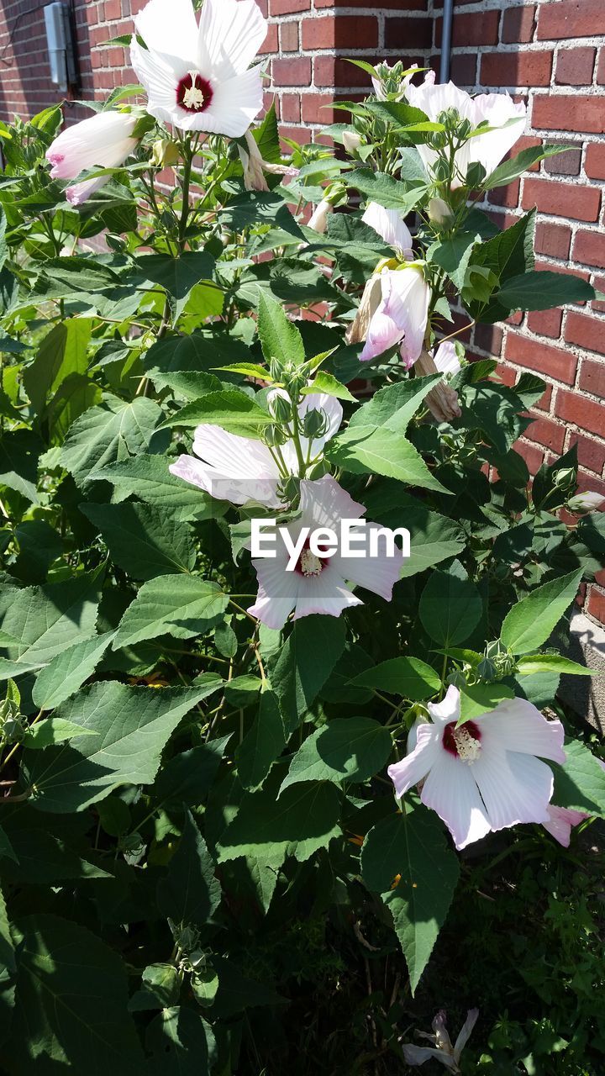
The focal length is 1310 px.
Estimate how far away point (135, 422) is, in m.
2.028
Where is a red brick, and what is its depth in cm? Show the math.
Position in the image: (562, 199)
Opposite edges: (523, 191), (600, 207)
Size in the image = √((600 - 523)² + (207 - 191)²) = 79 px
Real size ≈ 17.0 cm
Distance from the camera = focal length · real size / size in the image = 1310 · 17.0 / 79 = 281.9 cm
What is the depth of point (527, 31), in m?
2.868
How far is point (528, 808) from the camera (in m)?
1.552
